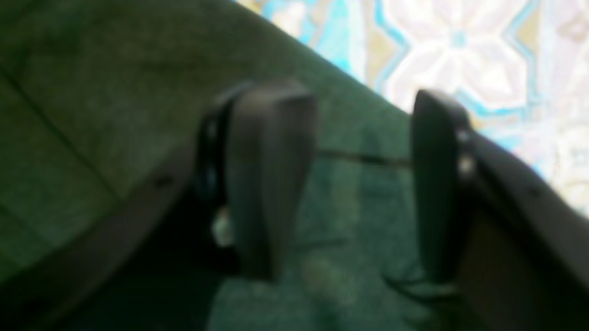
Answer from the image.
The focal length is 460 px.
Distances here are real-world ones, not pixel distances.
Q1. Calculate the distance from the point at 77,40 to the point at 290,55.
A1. Approx. 2.8 inches.

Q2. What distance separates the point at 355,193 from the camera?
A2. Approx. 6.8 inches.

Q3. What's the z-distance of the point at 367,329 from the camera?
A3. Approx. 7.2 inches.

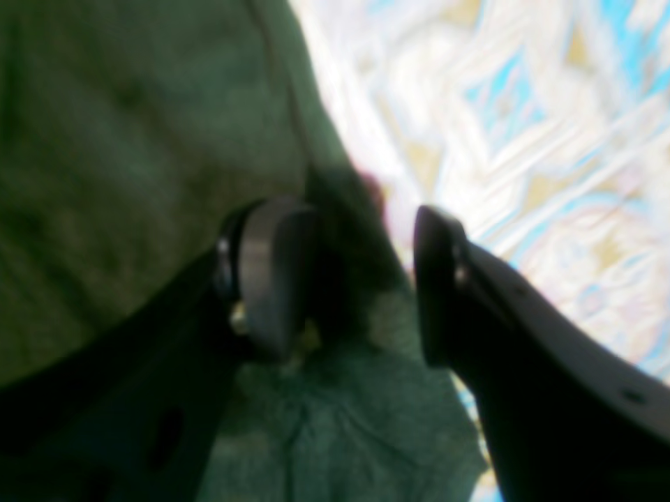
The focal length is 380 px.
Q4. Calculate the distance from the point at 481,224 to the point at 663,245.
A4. Approx. 3.3 inches.

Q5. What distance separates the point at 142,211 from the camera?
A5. Approx. 4.6 inches.

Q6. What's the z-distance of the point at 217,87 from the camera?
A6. Approx. 4.5 inches.

